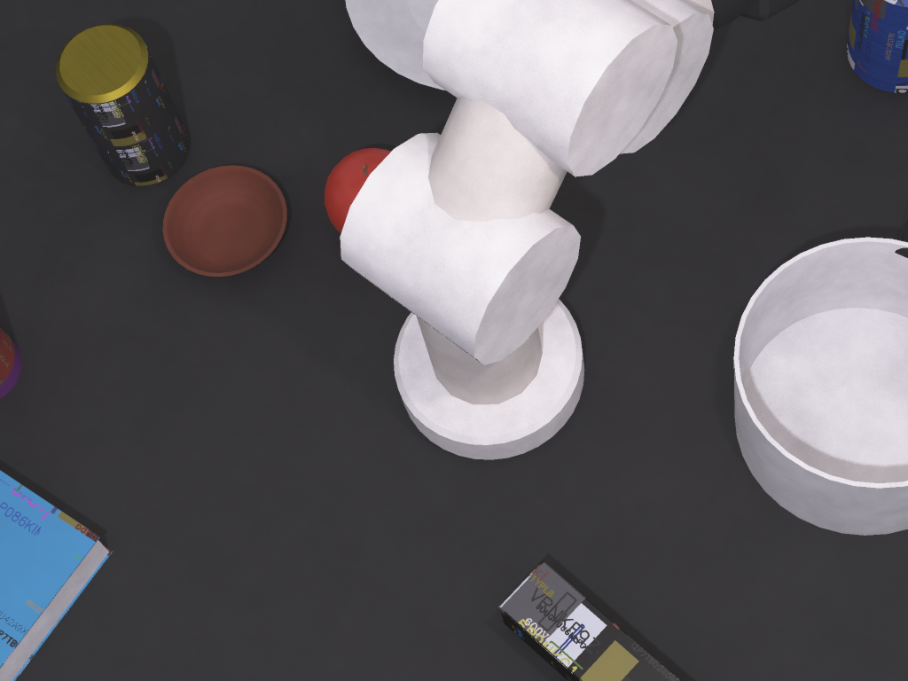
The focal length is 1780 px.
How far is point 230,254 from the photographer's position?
1293 mm

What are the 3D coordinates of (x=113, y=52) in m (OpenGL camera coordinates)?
(-0.236, 0.200, -1.235)

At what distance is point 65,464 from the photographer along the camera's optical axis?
124.2 centimetres

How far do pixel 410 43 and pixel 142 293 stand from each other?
27.6 centimetres

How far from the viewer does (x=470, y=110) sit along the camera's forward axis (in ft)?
3.279

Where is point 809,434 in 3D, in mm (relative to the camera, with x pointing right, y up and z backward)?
(235, -63, -1181)

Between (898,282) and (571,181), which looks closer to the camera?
(898,282)

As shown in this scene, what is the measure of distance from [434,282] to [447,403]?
0.185 metres

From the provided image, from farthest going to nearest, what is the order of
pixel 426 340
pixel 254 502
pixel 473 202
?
pixel 254 502
pixel 426 340
pixel 473 202

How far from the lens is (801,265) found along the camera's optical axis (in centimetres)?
114.5

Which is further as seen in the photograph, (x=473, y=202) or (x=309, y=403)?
(x=309, y=403)

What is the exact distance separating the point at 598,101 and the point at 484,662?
0.389m

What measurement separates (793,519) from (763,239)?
0.679 ft

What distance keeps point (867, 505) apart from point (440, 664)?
0.289m

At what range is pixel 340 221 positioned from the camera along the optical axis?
1.247 m

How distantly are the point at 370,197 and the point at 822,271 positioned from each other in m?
0.320

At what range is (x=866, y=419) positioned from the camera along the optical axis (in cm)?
118.0

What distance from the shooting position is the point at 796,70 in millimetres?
1305

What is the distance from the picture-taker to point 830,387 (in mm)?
1193

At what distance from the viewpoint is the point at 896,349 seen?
47.20 inches

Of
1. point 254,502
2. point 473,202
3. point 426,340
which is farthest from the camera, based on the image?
point 254,502

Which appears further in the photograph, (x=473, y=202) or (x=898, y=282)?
(x=898, y=282)

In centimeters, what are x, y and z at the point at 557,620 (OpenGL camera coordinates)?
(6.5, -17.5, -111.2)
